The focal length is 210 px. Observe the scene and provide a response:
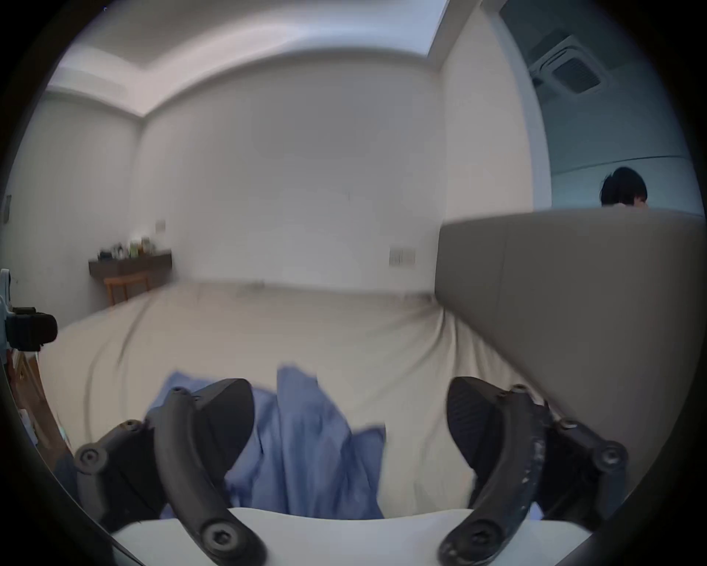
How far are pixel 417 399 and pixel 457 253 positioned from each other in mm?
824

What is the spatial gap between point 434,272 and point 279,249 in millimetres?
1117

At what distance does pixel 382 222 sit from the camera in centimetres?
136.5

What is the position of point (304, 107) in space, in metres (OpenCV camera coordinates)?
(-0.376, -1.340, 1.188)

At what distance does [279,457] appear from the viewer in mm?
283

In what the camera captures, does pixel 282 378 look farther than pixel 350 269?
No

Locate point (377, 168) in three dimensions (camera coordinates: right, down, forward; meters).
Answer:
(0.165, -0.789, 1.287)

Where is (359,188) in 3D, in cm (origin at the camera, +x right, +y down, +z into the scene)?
(4.1, -64.4, 132.2)

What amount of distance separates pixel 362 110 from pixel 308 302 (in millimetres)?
1413

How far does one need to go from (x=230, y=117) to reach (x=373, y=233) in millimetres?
1605

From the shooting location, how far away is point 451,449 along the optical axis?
0.982 feet

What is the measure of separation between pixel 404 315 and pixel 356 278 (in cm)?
50.3

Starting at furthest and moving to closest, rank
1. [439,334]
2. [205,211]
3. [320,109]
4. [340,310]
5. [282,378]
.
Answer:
1. [205,211]
2. [320,109]
3. [340,310]
4. [439,334]
5. [282,378]

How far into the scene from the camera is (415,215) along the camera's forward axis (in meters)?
1.344

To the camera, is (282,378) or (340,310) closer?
(282,378)

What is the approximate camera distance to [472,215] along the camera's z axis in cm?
96.5

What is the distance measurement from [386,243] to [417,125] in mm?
935

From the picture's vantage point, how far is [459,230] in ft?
3.316

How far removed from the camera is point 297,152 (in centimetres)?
127.6

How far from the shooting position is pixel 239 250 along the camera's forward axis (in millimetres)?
1429

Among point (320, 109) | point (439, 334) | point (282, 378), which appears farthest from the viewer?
point (320, 109)

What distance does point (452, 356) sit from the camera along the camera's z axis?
663mm

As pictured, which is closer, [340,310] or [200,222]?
[340,310]
